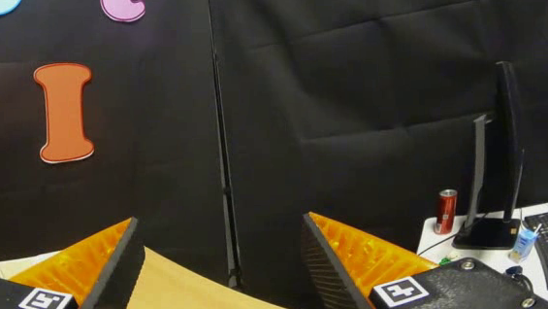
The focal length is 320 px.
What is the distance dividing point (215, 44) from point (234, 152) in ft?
1.520

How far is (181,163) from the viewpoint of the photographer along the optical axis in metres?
1.022

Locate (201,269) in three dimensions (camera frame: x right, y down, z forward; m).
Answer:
(-0.260, 0.533, 1.148)

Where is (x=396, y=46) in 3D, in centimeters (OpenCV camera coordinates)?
(35.9, -31.9, 78.1)

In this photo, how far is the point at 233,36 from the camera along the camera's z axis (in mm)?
1037

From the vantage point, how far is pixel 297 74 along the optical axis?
3.104 feet

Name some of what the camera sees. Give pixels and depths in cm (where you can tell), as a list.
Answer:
- monitor (499, 162)
- red can (445, 212): 69.1 cm

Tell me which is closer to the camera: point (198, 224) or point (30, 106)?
point (30, 106)

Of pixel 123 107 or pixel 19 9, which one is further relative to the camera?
pixel 123 107

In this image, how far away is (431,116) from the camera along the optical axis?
769mm

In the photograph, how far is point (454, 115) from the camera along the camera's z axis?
2.419 feet

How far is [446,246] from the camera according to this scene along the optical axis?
641 millimetres

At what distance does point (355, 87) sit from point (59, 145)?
855mm

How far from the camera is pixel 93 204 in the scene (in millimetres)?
815

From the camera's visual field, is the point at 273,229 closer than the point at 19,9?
No

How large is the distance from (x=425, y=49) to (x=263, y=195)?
2.402 ft

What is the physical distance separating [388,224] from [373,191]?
0.415ft

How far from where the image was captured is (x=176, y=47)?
3.091 feet
